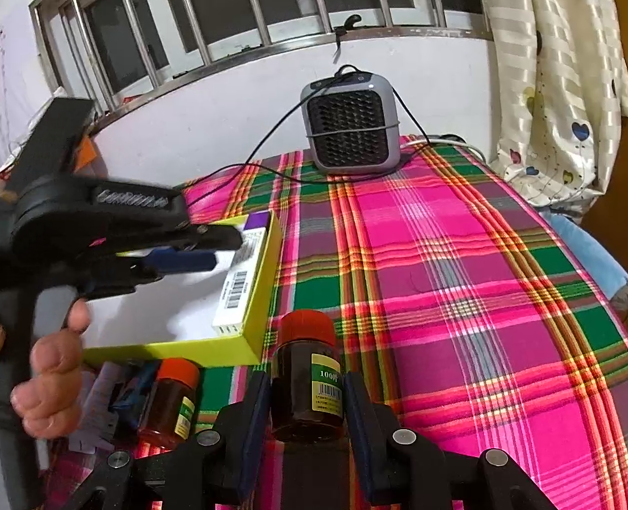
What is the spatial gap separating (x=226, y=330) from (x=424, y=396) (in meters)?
0.127

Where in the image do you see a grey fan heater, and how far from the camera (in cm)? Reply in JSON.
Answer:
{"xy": [350, 126], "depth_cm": 35.5}

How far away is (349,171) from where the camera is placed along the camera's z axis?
39.4 centimetres

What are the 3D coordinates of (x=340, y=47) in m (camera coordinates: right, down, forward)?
(0.059, -0.475, 0.574)

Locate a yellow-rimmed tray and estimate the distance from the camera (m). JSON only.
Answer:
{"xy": [263, 286], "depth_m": 0.221}

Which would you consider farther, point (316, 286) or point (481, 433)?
point (316, 286)

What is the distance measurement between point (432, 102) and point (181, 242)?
71.3 cm

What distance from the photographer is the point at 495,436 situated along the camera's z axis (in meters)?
0.119

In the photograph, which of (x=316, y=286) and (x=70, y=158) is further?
(x=316, y=286)

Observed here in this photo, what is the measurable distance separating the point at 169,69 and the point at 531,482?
90.9 cm

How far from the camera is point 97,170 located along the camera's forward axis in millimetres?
655

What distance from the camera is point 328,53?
0.585 metres

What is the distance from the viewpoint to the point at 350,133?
1.175 feet

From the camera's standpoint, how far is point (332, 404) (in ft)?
0.336

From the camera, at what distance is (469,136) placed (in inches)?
27.31

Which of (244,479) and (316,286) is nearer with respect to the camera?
(244,479)

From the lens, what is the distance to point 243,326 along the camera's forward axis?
0.584 feet

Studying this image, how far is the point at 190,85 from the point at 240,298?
25.30 inches

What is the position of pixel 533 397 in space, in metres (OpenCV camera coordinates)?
(0.128, 0.076, 0.128)
